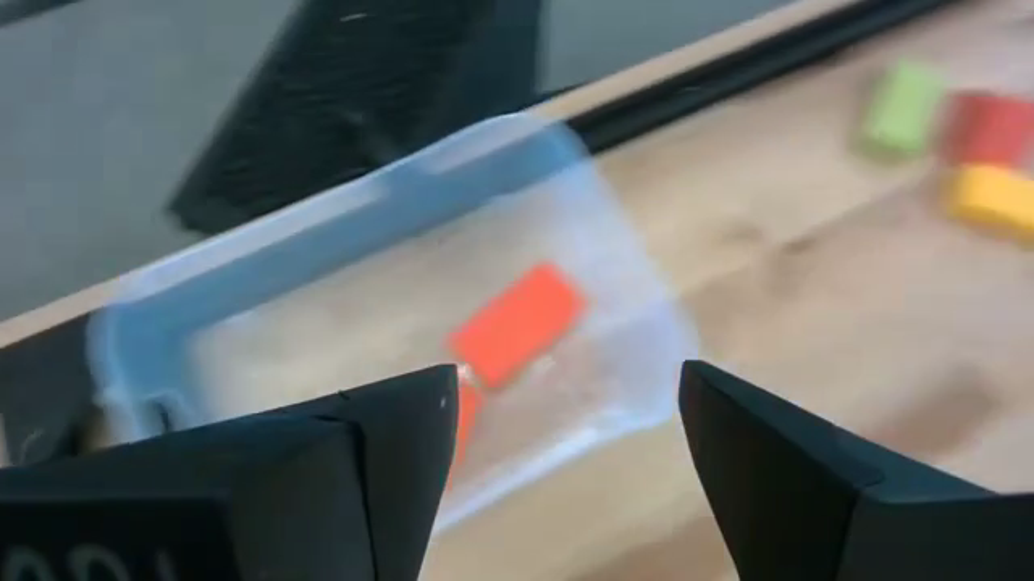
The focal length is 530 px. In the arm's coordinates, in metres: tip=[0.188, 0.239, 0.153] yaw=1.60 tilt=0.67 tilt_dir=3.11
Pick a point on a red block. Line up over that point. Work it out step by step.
Red block: pixel (517, 323)
Going straight down, the gripper lands at: (530, 436)
Gap right in the picture: about -0.008 m
Gap up in the picture: about 0.048 m
Picture right, in the arm's axes = (cos(yaw), sin(yaw)) = (cos(1.60), sin(1.60)) = (-0.029, 1.000)
Picture up, in the arm's axes = (-sin(yaw), cos(yaw)) = (-1.000, -0.029)
Move = gap right * picture right + gap up * picture up = -0.008 * (-0.029, 1.000) + 0.048 * (-1.000, -0.029) = (-0.048, -0.009) m
Target = tip + move = (0.188, 0.239) + (-0.048, -0.009) = (0.140, 0.230) m
Distance to move = sqrt((-0.048)^2 + (-0.009)^2) = 0.049 m
Lined up already (within 0.02 m)? 0.049 >= 0.02, so no
